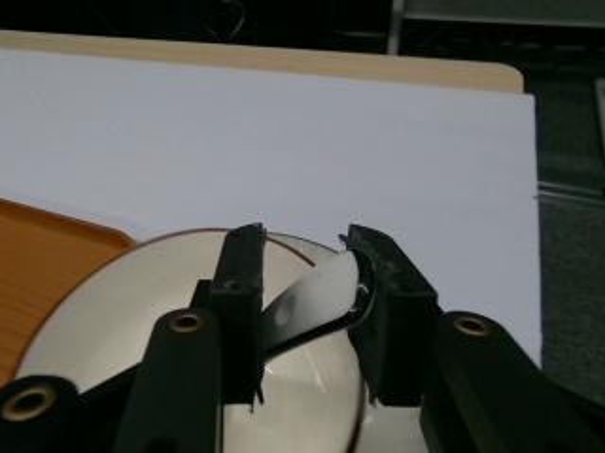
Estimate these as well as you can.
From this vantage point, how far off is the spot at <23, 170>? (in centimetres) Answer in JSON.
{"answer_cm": 31.9}

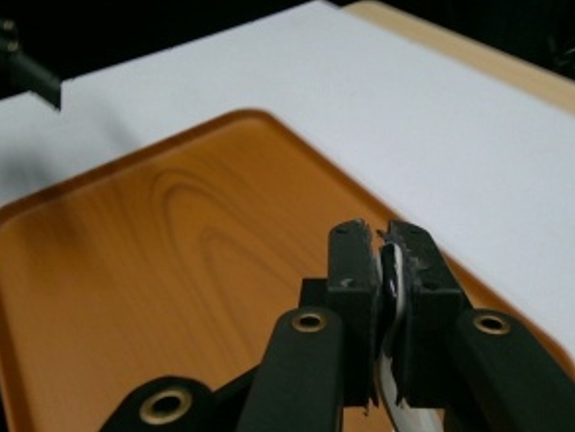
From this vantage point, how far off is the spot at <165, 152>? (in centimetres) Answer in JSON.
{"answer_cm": 42.1}

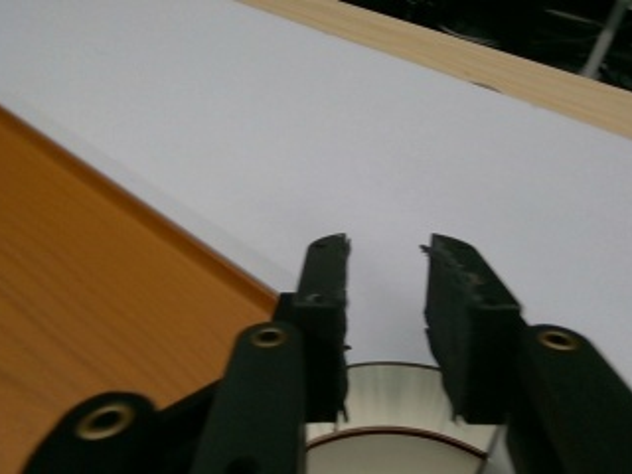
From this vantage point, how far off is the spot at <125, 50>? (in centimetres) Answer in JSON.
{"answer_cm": 40.5}

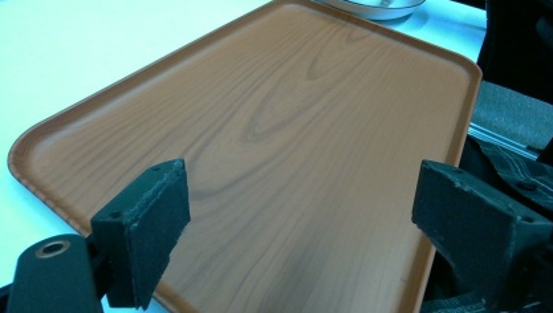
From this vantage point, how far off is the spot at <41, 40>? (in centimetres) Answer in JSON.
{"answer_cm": 29.3}

